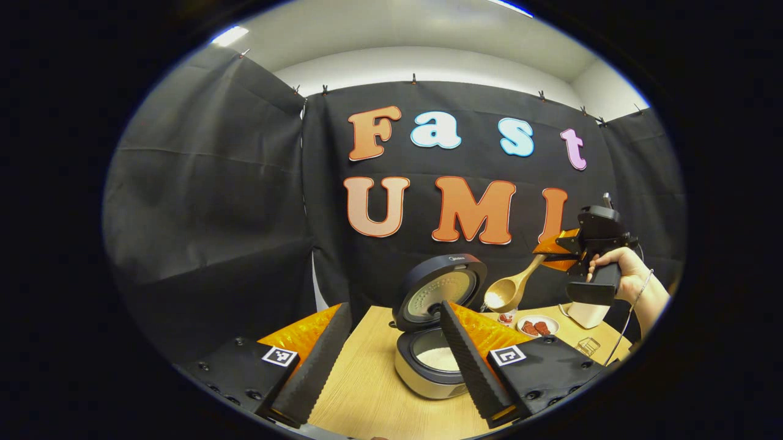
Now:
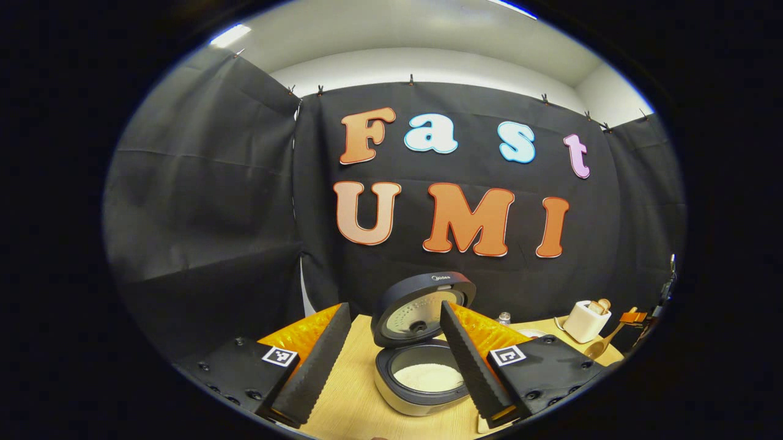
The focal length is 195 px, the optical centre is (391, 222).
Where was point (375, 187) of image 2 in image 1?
[385, 181]
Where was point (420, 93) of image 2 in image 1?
[423, 91]
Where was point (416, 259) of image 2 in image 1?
[425, 249]
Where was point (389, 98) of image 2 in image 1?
[394, 96]
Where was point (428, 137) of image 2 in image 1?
[433, 133]
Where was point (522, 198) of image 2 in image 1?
[523, 190]
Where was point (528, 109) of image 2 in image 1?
[526, 105]
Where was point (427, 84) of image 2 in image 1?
[430, 82]
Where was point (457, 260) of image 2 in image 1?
[465, 248]
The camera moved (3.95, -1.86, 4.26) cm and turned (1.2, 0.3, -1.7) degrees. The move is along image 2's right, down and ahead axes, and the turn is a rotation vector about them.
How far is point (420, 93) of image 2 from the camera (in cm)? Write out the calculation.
Same point in image 1: (423, 91)
Lens distortion: too large to triangulate
Estimated depth ≈ 77.2 cm
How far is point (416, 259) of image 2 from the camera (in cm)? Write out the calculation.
Same point in image 1: (425, 249)
Lens distortion: small
Without the rotation = (425, 249) rotated by (-1.2, -0.3, 1.7) degrees = (423, 254)
Parallax in x = 423 - 416 = 7 px, too small to triangulate
Estimated depth ≈ 80.8 cm
